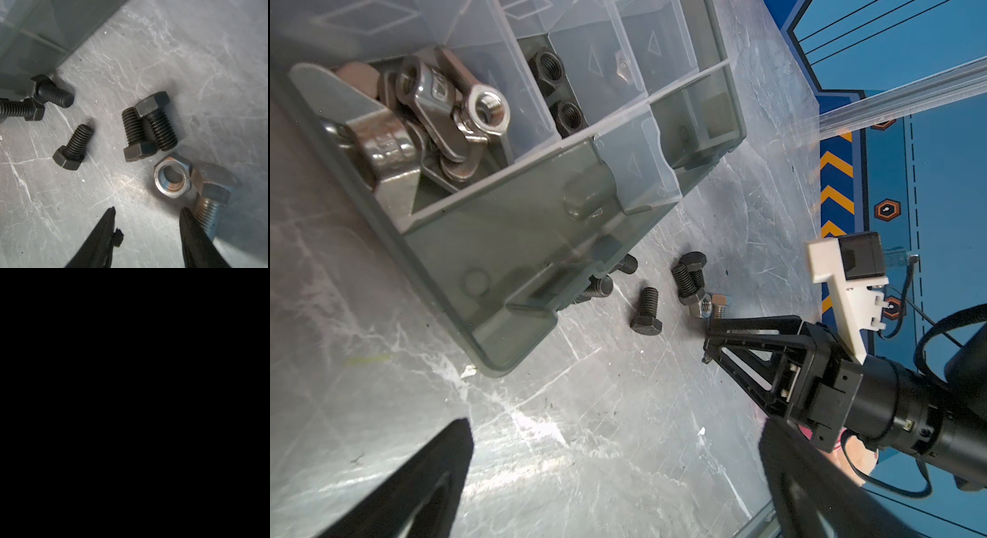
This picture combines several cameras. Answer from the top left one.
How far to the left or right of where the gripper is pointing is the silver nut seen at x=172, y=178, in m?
0.019 metres to the right, more or less.
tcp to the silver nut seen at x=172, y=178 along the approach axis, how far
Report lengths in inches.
About 0.8 inches along the axis.
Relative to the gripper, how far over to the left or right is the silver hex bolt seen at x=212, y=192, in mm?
34 millimetres to the right.
